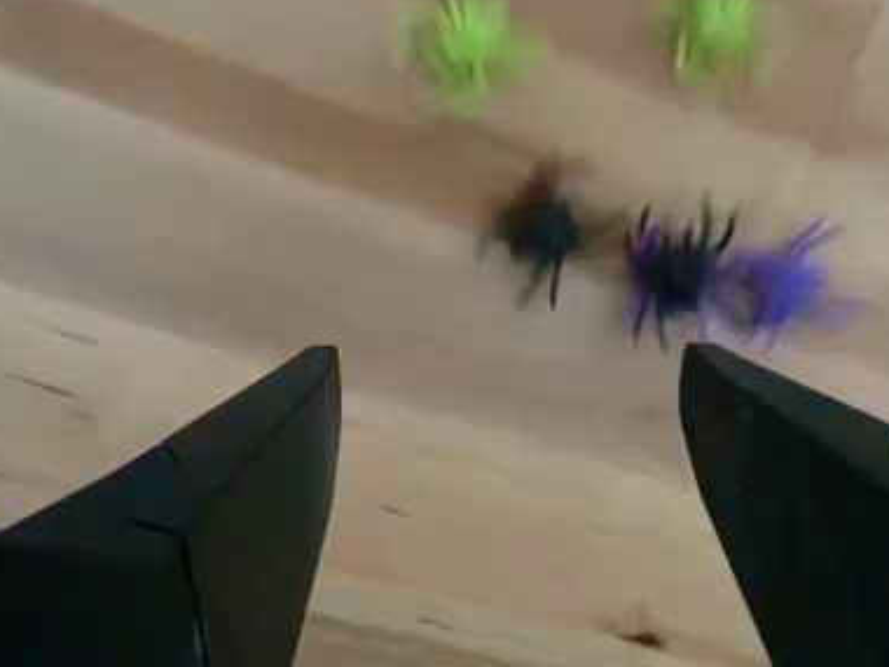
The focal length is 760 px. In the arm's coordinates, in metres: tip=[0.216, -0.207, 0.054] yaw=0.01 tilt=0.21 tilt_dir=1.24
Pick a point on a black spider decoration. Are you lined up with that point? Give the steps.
Black spider decoration: pixel (672, 258)
Going straight down, the gripper lands at: (476, 280)
Error right in the image ≈ 0.046 m
Error up in the image ≈ 0.005 m
Image right, in the arm's axes = (cos(yaw), sin(yaw)) = (cos(0.01), sin(0.01)) = (1.000, 0.010)
Image up, in the arm's axes = (-sin(yaw), cos(yaw)) = (-0.010, 1.000)
Move = error right × image right + error up × image up = 0.046 × (1.000, 0.010) + 0.005 × (-0.010, 1.000) = (0.046, 0.005) m
Target = tip + move = (0.216, -0.207) + (0.046, 0.005) = (0.262, -0.202) m
Distance to move = √(0.046² + 0.005²) = 0.046 m
Lined up (within 0.02 m)? 0.046 ≥ 0.02, so no
